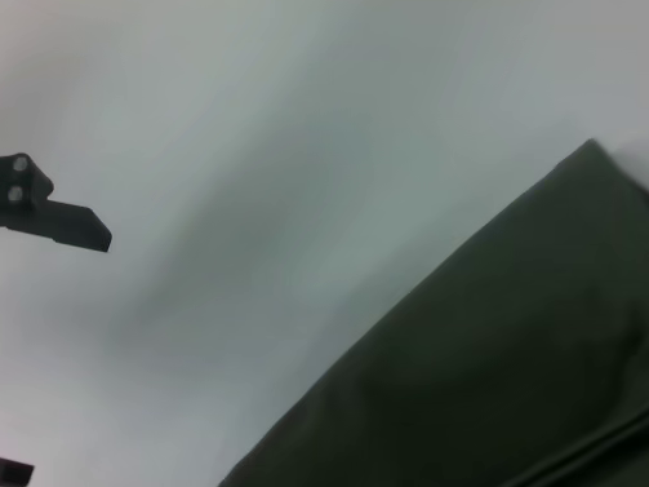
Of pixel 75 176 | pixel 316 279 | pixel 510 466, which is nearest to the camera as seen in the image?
pixel 510 466

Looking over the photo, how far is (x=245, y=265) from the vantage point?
1.208ft

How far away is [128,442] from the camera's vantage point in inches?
14.80

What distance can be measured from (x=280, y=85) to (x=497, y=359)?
0.561 feet

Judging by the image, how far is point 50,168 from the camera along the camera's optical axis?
42.0 centimetres

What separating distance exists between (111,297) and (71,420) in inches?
2.50

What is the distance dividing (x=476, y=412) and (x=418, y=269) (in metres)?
0.071

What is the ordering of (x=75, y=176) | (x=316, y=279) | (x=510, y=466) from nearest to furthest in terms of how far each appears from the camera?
(x=510, y=466) < (x=316, y=279) < (x=75, y=176)

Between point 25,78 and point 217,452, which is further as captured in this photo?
point 25,78

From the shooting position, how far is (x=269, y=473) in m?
0.328

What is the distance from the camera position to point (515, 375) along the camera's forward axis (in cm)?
29.9

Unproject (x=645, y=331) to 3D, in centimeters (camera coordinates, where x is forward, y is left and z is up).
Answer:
(28.8, -11.7, -3.2)

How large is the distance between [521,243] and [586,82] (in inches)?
3.22

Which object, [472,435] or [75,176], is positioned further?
[75,176]

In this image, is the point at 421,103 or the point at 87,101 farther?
the point at 87,101

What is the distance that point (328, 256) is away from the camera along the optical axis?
0.357 meters

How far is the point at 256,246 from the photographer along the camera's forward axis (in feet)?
1.211

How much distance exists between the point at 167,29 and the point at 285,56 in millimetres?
72

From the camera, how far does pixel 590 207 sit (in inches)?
12.06

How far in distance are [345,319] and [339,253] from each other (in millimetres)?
30

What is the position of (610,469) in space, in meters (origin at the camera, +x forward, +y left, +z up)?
(0.283, -0.103, -0.081)

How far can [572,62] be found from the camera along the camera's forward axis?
342 mm

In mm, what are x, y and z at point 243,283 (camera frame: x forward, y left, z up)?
(367, 38, -19)
